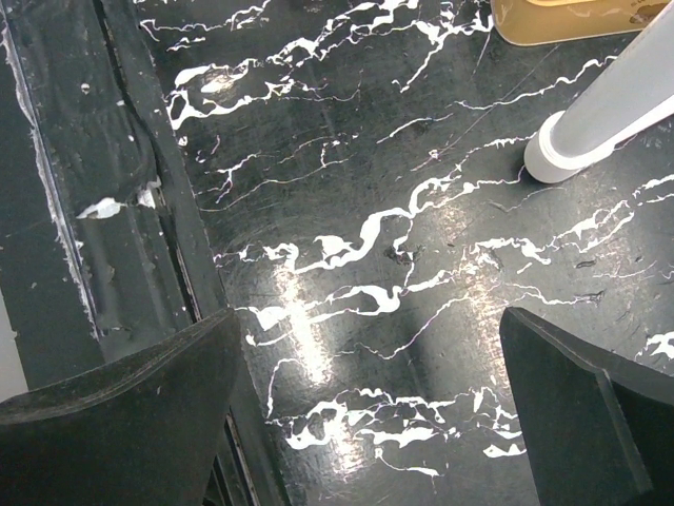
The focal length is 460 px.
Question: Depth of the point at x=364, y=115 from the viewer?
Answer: The distance from the camera to the point at x=364, y=115 is 31.0 centimetres.

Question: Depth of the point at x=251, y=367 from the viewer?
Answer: The distance from the camera to the point at x=251, y=367 is 30.4 centimetres.

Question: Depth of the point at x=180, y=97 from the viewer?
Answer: The distance from the camera to the point at x=180, y=97 is 32.9 centimetres.

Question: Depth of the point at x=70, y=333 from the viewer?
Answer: The distance from the camera to the point at x=70, y=333 is 32.1 centimetres.

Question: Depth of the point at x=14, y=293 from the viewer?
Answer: The distance from the camera to the point at x=14, y=293 is 33.0 centimetres.

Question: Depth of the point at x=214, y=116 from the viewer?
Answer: The distance from the camera to the point at x=214, y=116 is 32.4 centimetres.

